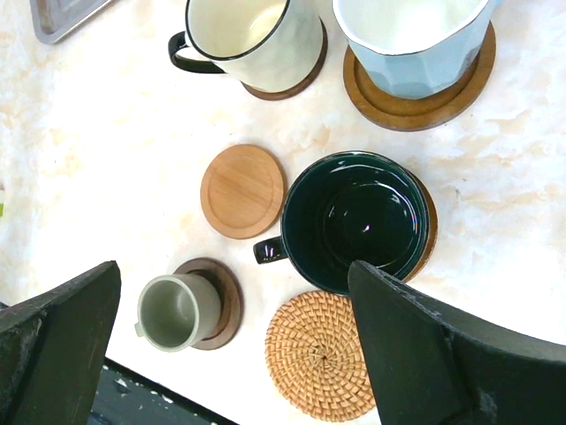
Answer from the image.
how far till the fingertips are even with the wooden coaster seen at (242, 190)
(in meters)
0.172 m
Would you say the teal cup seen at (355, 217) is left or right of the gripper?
right
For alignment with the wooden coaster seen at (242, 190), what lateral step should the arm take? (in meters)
right by 0.003 m
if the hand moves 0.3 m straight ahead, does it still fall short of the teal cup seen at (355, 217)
no
